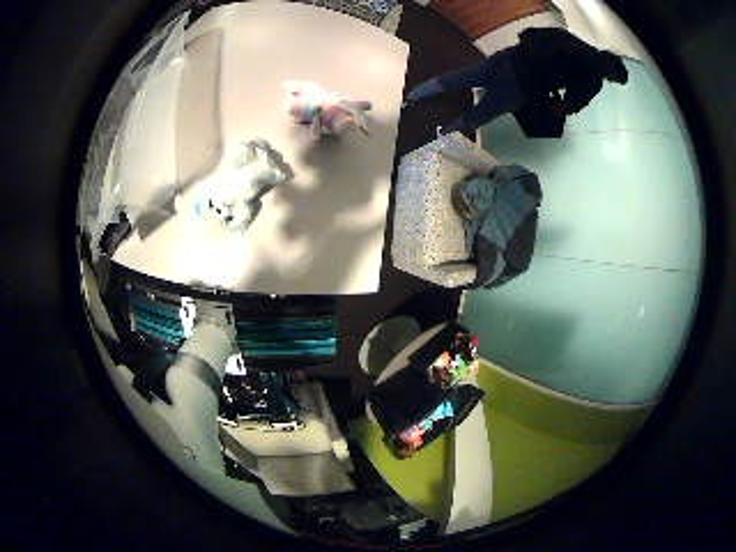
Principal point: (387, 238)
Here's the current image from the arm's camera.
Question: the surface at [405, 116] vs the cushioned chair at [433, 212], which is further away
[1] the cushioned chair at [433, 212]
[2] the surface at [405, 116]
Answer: [2]

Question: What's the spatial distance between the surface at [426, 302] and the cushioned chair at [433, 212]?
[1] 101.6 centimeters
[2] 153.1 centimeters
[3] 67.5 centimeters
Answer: [1]

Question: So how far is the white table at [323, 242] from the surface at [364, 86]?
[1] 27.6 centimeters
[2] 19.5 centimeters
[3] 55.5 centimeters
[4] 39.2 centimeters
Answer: [4]

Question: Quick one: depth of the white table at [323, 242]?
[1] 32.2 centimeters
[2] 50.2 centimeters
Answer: [1]

